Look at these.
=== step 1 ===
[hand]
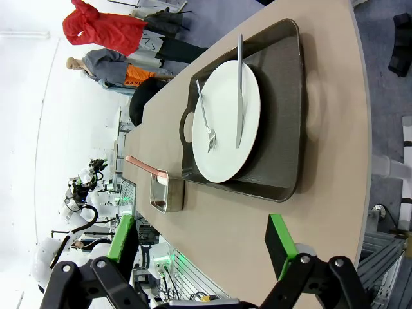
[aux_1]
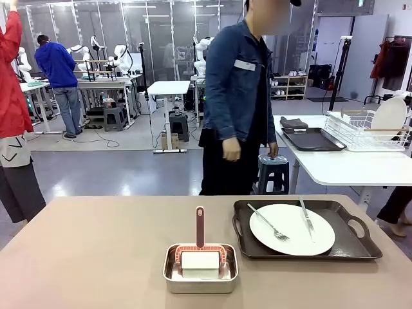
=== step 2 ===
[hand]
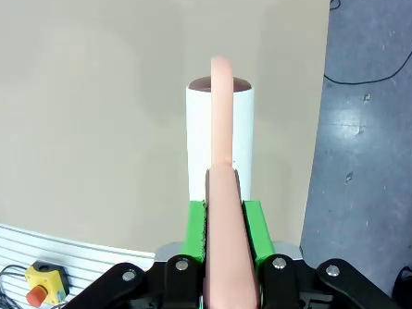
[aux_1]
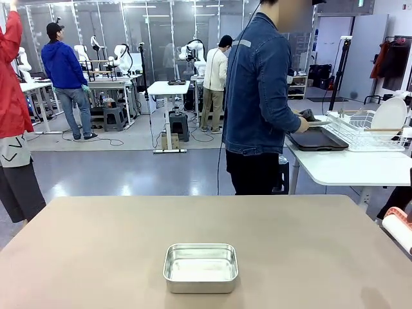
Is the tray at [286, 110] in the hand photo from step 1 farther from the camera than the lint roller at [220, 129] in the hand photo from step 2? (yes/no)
yes

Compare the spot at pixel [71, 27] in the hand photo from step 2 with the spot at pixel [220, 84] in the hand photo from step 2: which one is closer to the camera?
spot at pixel [220, 84] in the hand photo from step 2

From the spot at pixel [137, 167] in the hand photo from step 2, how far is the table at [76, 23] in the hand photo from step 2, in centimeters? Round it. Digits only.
18

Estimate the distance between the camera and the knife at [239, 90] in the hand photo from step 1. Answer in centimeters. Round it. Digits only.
42

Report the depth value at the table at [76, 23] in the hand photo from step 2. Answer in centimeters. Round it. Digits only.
35

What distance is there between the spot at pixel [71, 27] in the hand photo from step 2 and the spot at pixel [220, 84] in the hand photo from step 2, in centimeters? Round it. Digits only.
27

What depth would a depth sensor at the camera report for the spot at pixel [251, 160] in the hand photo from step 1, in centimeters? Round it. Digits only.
42

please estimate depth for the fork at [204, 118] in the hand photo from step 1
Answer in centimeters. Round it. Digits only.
54

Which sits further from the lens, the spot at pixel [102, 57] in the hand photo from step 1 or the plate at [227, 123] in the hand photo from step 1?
spot at pixel [102, 57] in the hand photo from step 1

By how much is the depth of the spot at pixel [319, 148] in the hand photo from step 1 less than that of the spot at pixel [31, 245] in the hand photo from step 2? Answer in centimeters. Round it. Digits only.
37

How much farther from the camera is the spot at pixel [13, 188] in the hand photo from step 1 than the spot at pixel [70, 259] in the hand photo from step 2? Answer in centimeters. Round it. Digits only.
285

